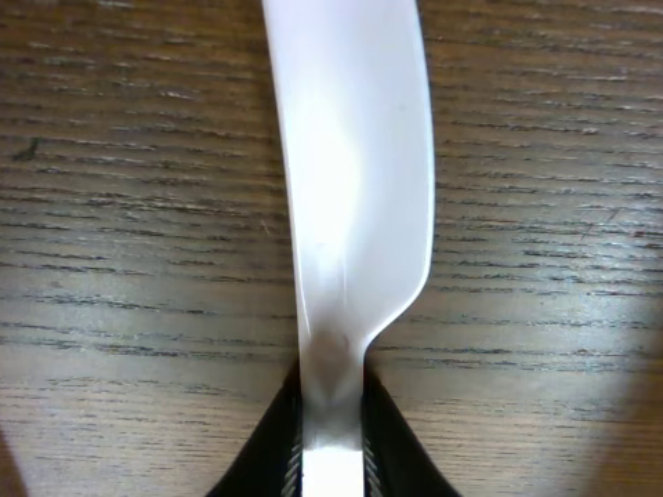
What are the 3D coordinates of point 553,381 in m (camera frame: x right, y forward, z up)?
(0.046, 0.093, -0.028)

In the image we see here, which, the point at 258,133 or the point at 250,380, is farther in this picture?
the point at 250,380

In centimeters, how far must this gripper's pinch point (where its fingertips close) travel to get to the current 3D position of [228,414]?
2.3

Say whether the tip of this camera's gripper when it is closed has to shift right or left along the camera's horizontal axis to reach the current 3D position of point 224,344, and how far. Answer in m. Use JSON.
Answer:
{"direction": "left", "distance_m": 0.021}

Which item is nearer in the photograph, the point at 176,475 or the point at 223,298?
the point at 223,298

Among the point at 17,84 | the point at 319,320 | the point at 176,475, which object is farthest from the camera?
the point at 176,475

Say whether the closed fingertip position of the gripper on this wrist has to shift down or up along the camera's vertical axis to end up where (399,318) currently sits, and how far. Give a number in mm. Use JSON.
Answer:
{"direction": "up", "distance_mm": 21}

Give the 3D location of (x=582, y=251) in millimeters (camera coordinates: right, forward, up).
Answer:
(43, 76, -1)

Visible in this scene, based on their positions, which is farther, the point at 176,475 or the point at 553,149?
the point at 176,475

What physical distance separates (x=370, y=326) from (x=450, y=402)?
0.03 metres

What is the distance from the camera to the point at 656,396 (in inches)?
3.73

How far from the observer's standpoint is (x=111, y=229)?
75 mm

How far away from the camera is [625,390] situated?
0.308ft

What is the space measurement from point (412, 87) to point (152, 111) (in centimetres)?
3.7

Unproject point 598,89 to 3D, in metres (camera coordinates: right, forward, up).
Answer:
(0.038, 0.062, 0.022)

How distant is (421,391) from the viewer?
0.09m

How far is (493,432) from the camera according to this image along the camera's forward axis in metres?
0.10

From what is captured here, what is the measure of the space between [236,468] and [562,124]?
0.07m

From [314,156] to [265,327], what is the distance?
3.5 centimetres

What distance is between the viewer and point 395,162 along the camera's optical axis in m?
0.07

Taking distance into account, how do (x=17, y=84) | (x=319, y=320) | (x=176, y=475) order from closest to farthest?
(x=17, y=84)
(x=319, y=320)
(x=176, y=475)

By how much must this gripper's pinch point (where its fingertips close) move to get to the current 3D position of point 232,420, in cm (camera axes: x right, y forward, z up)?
(-2.2, 0.5, -0.4)

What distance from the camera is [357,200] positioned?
0.235ft

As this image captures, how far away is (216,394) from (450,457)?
0.06 m

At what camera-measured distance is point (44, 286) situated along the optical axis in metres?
0.08

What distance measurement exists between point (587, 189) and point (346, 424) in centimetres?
6.5

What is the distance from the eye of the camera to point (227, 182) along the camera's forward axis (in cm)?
7.1
